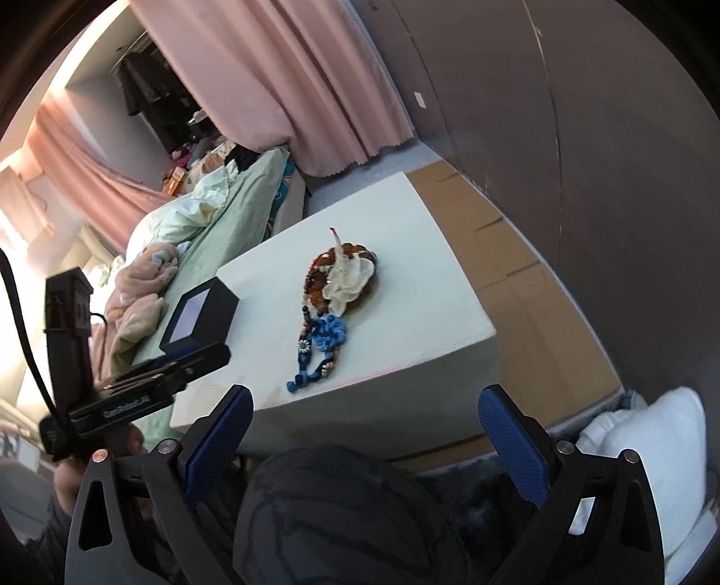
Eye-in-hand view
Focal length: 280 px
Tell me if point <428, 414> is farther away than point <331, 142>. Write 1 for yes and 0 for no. 0
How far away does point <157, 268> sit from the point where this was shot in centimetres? Point <157, 268> lies at roughly 64.0 centimetres from the camera.
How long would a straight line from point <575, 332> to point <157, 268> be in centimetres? distance from point <575, 332> to point <157, 268> is roughly 116.3 centimetres
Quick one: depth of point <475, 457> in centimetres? In camera coordinates, point <475, 457> has a depth of 50.8 centimetres.
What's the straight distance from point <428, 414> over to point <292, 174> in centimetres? Point <428, 414> and point <292, 174> are 156.2 centimetres apart.
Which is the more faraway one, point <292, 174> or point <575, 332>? Of the two, point <292, 174> and point <575, 332>, the farther is point <292, 174>.
